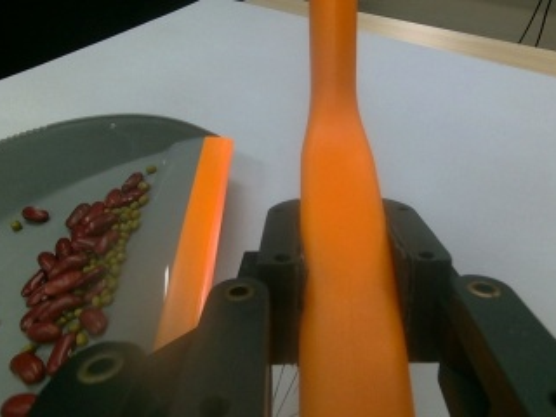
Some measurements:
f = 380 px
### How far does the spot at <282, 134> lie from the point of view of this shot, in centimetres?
The camera is 27.9 centimetres from the spot at <282, 134>.

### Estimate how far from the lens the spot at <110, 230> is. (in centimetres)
I'd estimate 19.9 centimetres.

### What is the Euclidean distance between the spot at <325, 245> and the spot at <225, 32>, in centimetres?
Just about 40.8 centimetres.

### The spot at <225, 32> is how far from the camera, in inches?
About 17.0 inches.

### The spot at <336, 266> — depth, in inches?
3.4 inches or so.

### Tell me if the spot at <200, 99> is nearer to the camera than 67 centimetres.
yes

